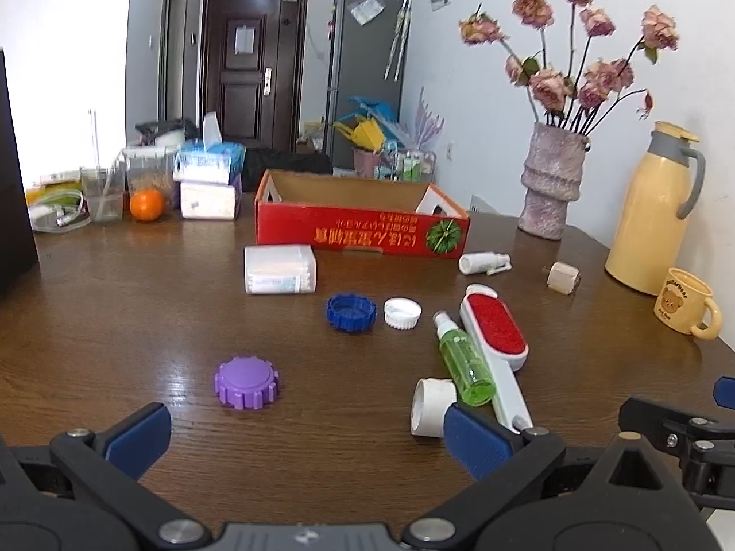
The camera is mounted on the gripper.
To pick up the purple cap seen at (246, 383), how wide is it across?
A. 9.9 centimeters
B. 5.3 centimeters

B

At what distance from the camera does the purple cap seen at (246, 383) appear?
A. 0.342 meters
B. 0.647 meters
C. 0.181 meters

A

